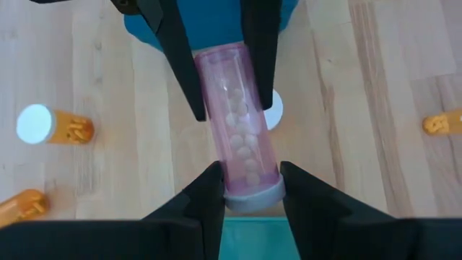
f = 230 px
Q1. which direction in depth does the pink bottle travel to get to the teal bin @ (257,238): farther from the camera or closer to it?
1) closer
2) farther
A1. 2

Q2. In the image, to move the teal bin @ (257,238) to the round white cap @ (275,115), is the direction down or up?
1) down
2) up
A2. 2

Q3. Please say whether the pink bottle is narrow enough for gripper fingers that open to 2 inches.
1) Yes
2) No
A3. 1

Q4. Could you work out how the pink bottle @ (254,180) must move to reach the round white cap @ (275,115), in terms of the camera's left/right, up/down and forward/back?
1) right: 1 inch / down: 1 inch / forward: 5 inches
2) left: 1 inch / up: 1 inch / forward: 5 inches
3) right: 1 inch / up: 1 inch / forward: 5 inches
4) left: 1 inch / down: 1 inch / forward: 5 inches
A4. 3

